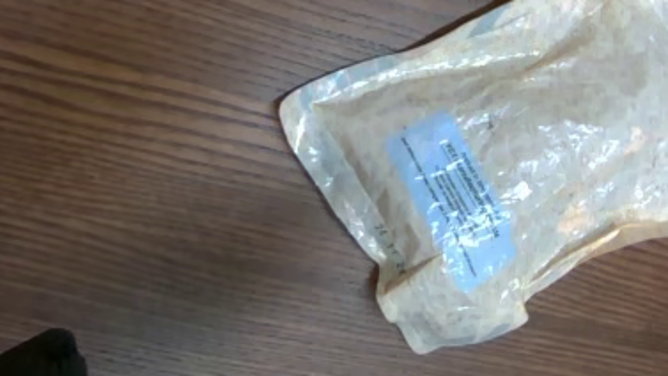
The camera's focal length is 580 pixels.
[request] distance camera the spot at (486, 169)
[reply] 25.4 cm from the camera.
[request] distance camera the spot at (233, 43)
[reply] 26.0 cm from the camera.
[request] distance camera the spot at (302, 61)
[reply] 26.5 cm from the camera.
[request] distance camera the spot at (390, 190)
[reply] 25.6 cm from the camera.
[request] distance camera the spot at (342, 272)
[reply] 27.9 cm from the camera.
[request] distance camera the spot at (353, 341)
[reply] 28.3 cm from the camera.
